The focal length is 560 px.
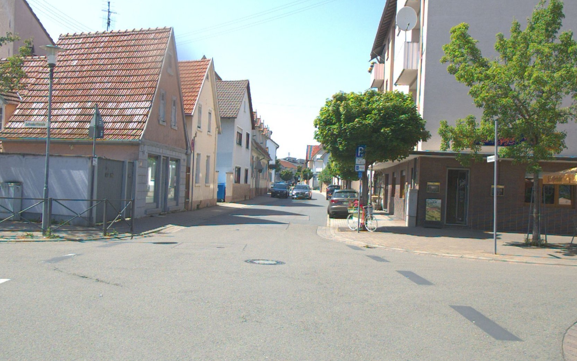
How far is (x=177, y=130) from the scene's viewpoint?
83.5ft

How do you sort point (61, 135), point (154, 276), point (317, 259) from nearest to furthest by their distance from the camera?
point (154, 276) → point (317, 259) → point (61, 135)

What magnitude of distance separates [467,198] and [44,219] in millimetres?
15860

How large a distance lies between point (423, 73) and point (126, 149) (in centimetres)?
1229

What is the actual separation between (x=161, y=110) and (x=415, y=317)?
1814cm

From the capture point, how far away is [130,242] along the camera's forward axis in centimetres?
1421

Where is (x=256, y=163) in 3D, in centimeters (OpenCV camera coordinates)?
(-338, -172, 5917)

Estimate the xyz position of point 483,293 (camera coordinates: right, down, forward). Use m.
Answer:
(2.90, 1.61, 8.41)

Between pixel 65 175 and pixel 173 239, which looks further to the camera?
pixel 65 175

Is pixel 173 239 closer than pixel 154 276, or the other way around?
pixel 154 276

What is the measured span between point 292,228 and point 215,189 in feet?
44.1

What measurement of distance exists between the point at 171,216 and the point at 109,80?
593 cm

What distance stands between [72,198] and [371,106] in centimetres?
1078

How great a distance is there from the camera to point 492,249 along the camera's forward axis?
16.4 m

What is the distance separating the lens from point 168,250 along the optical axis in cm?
1207

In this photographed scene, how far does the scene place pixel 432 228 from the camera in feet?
71.6

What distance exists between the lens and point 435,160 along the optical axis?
22907 mm

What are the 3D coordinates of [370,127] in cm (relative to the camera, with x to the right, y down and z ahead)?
(289, -179, 1991)

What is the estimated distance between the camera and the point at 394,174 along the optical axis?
33166 millimetres

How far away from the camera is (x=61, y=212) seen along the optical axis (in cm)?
1681

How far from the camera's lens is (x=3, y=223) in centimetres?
1637

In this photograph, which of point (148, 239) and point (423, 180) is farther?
point (423, 180)

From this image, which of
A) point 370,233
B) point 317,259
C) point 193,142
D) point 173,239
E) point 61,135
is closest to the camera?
point 317,259
